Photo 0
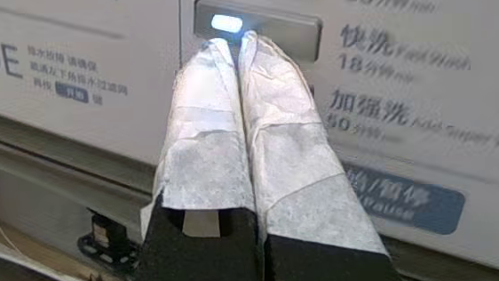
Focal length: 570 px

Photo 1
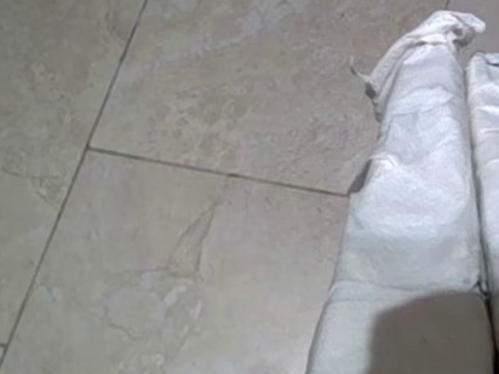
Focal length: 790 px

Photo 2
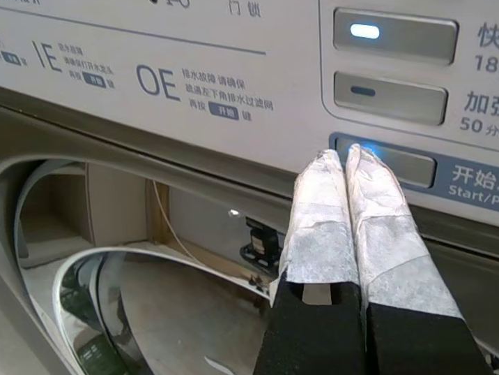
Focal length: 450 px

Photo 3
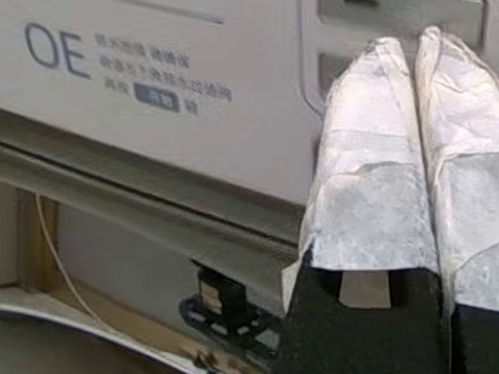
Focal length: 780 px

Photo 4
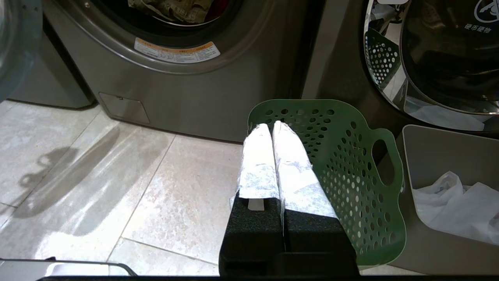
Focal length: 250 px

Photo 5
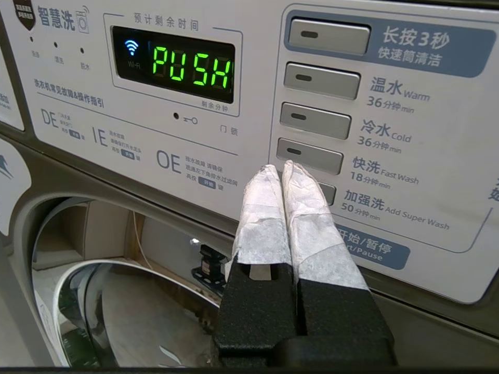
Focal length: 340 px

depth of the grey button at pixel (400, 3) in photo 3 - 13.2 cm
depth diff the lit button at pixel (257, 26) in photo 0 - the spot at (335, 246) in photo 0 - 4.8 cm
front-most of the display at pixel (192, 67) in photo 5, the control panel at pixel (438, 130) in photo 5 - the control panel
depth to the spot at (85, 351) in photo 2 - 46.9 cm
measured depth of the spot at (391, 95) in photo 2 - 11.7 cm
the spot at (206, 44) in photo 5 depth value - 15.8 cm
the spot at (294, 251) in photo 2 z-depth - 9.5 cm
